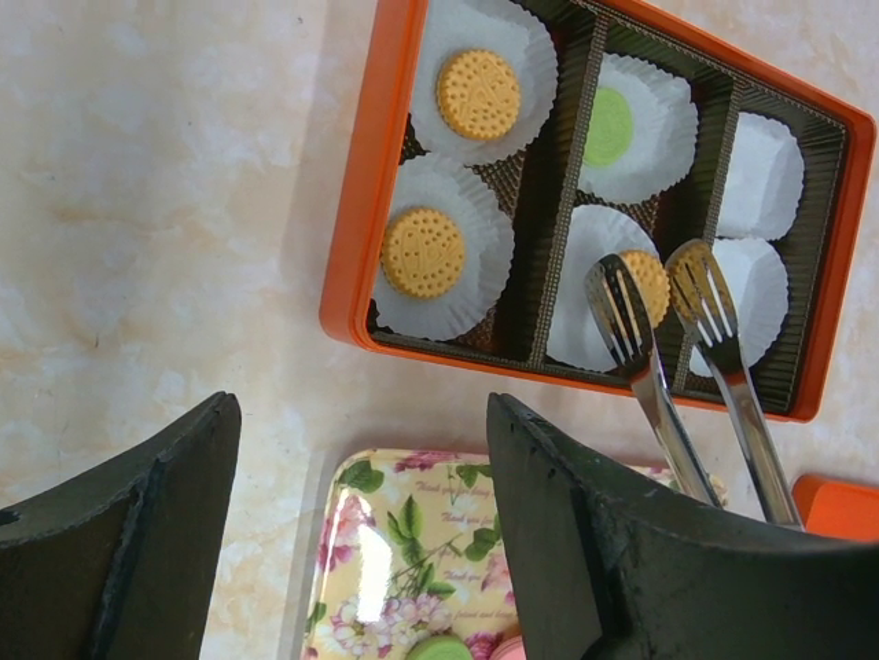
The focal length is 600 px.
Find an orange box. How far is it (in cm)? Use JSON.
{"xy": [640, 40], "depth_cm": 32.7}
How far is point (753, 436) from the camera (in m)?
0.29
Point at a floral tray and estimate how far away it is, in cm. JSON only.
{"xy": [409, 585], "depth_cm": 34.4}
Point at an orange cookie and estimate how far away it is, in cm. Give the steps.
Position in the image: (422, 260)
Edge pixels: (423, 208), (423, 297)
Apparent span = 297 − 208 = 89 px
True span ≈ 4.7 cm
Distance = focal length × true span / apparent span = 600 × 4.7 / 89 = 31.7 cm
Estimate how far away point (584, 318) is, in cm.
36.3
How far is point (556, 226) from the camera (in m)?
0.31
